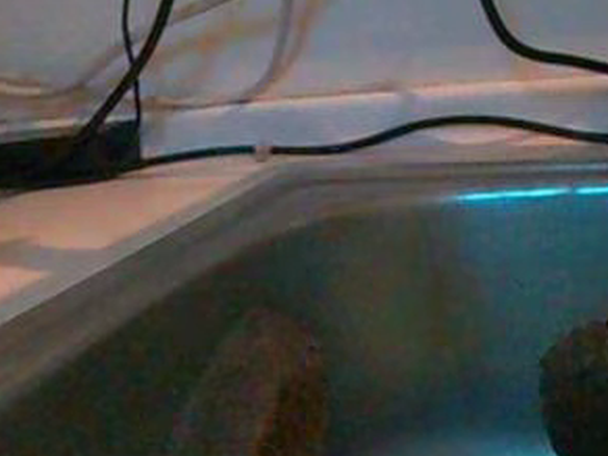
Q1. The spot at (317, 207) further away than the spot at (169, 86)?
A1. no

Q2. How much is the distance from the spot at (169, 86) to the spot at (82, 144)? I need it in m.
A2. 0.073

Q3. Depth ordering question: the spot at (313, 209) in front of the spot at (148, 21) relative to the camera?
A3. yes

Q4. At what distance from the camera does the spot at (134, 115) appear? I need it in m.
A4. 0.621

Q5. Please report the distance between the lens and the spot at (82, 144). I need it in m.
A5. 0.601

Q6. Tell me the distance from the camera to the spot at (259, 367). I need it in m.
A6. 0.086

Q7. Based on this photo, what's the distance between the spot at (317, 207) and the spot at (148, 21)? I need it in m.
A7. 0.213

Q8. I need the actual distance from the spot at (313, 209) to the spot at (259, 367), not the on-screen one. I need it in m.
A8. 0.376

